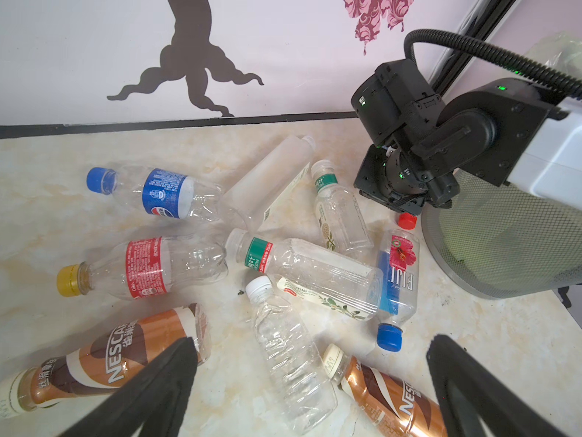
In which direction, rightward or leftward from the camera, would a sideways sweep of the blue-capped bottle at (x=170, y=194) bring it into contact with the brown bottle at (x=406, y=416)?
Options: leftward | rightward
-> rightward
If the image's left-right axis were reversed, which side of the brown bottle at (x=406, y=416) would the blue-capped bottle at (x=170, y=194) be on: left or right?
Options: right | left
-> right
